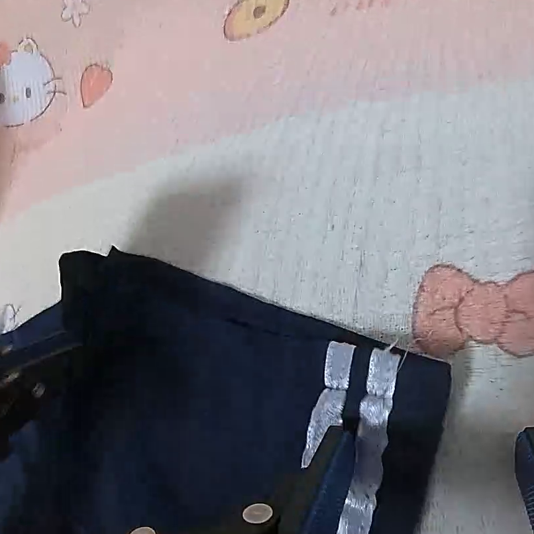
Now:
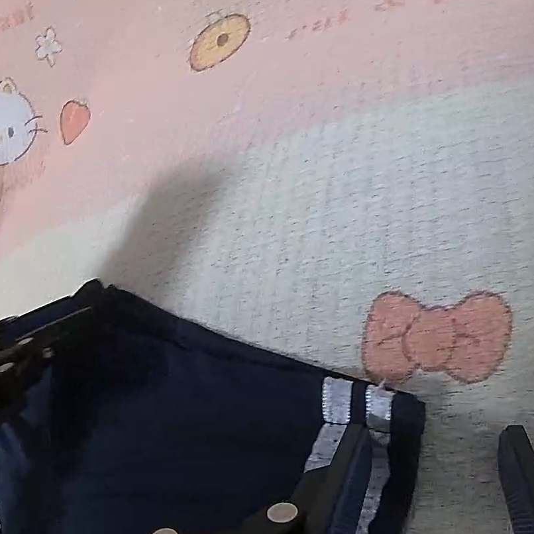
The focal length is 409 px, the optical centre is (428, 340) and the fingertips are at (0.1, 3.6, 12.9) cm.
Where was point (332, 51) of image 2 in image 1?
[375, 31]
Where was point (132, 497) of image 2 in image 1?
[144, 476]
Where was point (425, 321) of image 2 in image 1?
[477, 295]
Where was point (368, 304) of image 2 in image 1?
[419, 275]
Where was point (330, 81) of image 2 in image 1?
[374, 61]
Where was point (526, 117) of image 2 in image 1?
out of view
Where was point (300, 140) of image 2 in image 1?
[344, 115]
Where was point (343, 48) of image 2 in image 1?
[387, 29]
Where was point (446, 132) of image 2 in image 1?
[493, 118]
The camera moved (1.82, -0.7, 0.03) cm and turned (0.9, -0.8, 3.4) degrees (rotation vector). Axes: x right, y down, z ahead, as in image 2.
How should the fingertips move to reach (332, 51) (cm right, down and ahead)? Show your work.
Same point in image 1: (375, 31)
Lens distortion: too large to triangulate
Depth by eye ≈ 18.7 cm
Right of the camera ≈ -5.6 cm
Down from the camera ≈ -16.6 cm
Offset = (right, down, depth) - fingertips = (-5.6, -16.6, 18.7) - (0.1, 3.6, 12.9) = (-5.7, -20.2, 5.8) cm
Between the fingers? no
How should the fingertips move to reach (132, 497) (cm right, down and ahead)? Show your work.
Same point in image 1: (144, 476)
Lens distortion: too large to triangulate
Depth by eye ≈ 13.7 cm
Right of the camera ≈ -13.3 cm
Down from the camera ≈ 7.0 cm
Offset = (right, down, depth) - fingertips = (-13.3, 7.0, 13.7) - (0.1, 3.6, 12.9) = (-13.4, 3.4, 0.8) cm
Between the fingers? no
